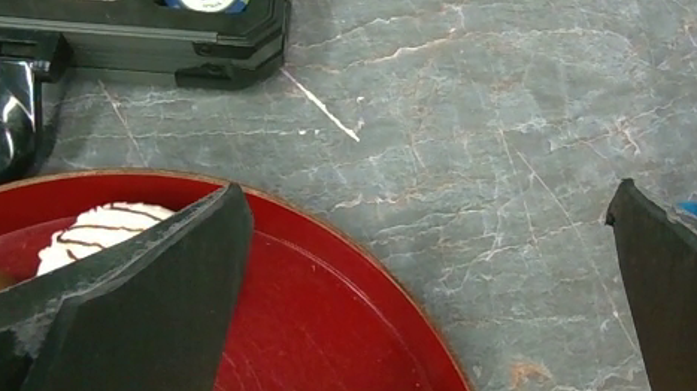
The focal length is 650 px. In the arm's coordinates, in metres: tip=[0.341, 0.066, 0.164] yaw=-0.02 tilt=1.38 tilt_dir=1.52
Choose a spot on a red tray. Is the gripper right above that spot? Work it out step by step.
Red tray: pixel (336, 357)
Where the gripper would land: (373, 325)
Offset right in the image: about -0.015 m
Offset up in the image: about -0.013 m
Image right, in the arm's axes = (cos(yaw), sin(yaw)) = (cos(-0.02), sin(-0.02)) = (1.000, -0.020)
Image up, in the arm's axes = (-sin(yaw), cos(yaw)) = (0.020, 1.000)
Move = offset right * image right + offset up * image up = -0.015 * (1.000, -0.020) + (-0.013) * (0.020, 1.000) = (-0.015, -0.013) m
New position = tip + move = (0.341, 0.066) + (-0.015, -0.013) = (0.326, 0.053) m
Length of the move = sqrt((-0.015)^2 + (-0.013)^2) = 0.01985 m
Lined up (within 0.02 m)? 0.01985 < 0.02, so yes
